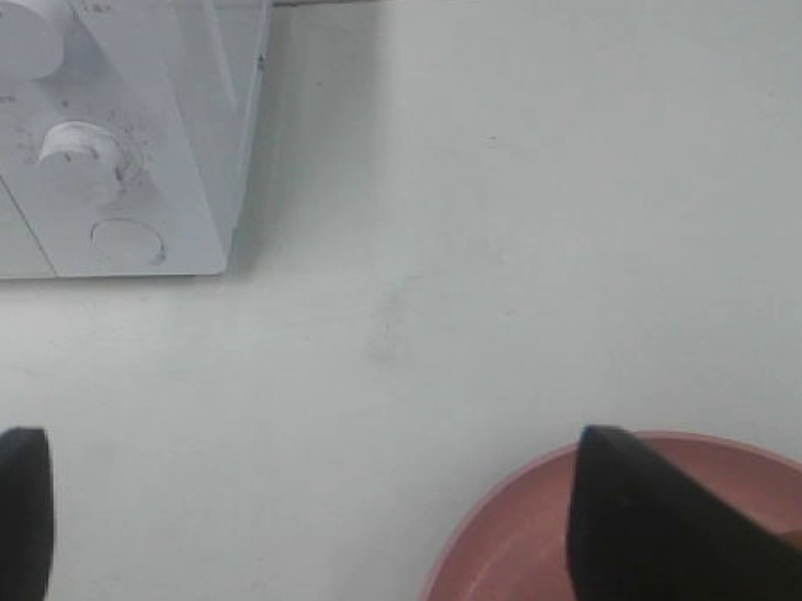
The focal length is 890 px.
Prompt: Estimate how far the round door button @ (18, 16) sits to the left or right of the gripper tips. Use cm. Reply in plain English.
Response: Laterally, the round door button @ (18, 16) lies away from the gripper tips by 9.9 cm left.

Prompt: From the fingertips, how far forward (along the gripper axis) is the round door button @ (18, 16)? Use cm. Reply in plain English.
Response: To be level with the round door button @ (18, 16), the gripper must still advance 22.9 cm.

